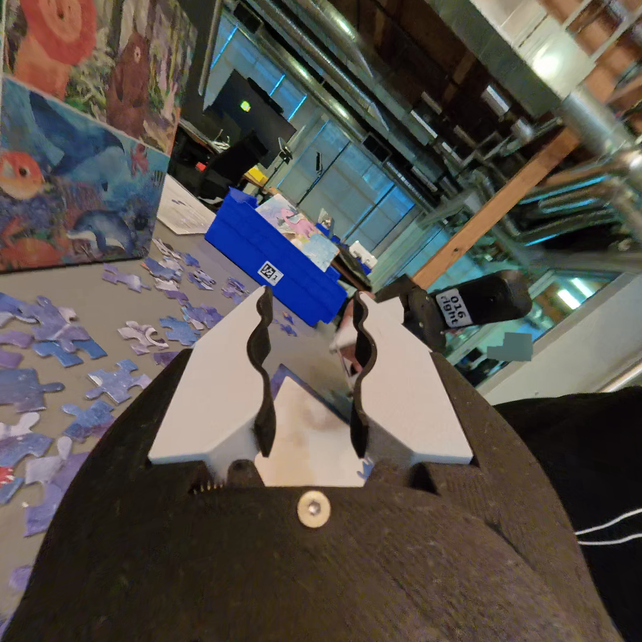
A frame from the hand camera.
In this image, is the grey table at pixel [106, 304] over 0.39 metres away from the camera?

no

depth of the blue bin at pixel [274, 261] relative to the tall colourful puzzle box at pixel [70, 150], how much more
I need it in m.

0.326 metres

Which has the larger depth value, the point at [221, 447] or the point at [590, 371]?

the point at [590, 371]

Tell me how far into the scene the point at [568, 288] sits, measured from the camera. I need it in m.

3.697 metres

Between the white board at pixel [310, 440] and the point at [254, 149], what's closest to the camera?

the white board at pixel [310, 440]

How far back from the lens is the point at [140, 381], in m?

0.193 metres

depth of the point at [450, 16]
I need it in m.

2.108 metres

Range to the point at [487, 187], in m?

3.587 metres

